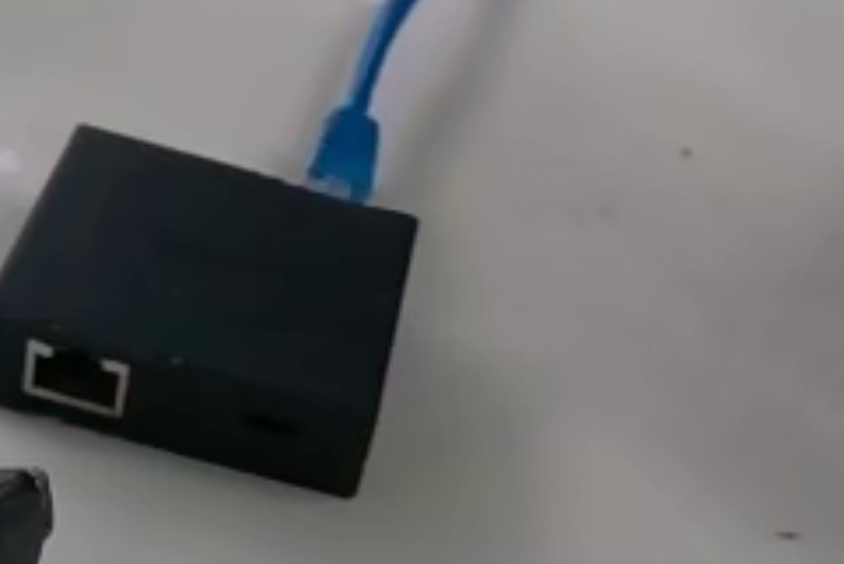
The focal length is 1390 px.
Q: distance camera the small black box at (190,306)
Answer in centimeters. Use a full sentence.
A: Along the camera's viewing axis, the small black box at (190,306) is 18.8 cm out.
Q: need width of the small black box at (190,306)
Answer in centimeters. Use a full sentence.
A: The width across the small black box at (190,306) works out to 5.3 cm.
